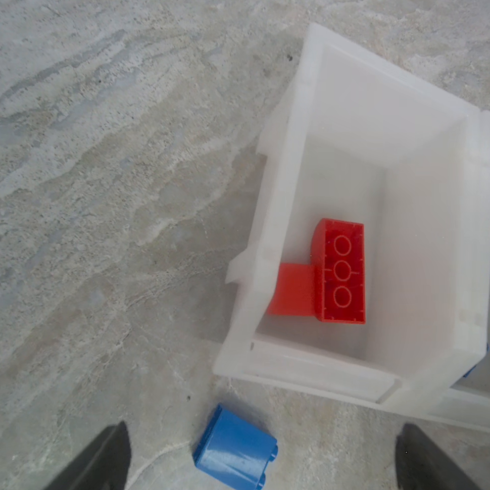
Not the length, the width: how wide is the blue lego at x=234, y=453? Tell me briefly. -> About 4.0 cm.
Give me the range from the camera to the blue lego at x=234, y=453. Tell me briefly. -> Roughly 19.0 cm from the viewpoint.
